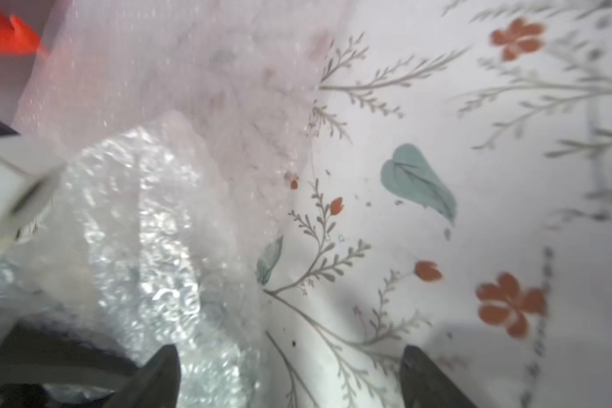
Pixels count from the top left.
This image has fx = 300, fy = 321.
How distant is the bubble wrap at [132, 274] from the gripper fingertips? approximately 7.2 cm
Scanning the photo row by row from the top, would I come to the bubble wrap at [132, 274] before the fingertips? yes
